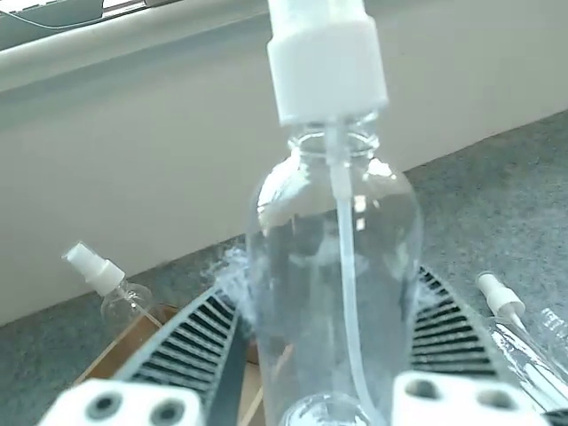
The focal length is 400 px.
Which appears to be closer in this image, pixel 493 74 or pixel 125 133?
pixel 125 133

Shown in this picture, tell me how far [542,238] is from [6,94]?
20.15 inches

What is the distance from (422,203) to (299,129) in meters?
0.406

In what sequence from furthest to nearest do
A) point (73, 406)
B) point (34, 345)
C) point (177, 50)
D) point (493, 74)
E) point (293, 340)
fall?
1. point (493, 74)
2. point (34, 345)
3. point (177, 50)
4. point (293, 340)
5. point (73, 406)

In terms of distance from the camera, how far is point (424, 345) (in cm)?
9.3

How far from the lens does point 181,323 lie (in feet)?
0.341

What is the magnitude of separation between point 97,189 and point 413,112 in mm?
382

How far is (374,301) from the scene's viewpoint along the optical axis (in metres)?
0.104

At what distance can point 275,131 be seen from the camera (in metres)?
0.459

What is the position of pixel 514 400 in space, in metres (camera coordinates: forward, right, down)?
(0.075, 0.043, 0.035)

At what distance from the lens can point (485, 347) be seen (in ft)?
0.289

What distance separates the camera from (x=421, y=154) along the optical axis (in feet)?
1.756

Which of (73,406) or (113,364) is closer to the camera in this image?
(73,406)

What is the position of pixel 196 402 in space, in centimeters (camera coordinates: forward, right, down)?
(7.7, -1.7, 3.6)

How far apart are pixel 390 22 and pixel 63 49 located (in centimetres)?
32.4

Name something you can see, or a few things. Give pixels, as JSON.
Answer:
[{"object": "held bottle", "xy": [328, 239]}]

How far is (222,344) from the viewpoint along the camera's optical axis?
3.95 inches

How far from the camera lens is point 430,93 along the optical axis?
1.631ft
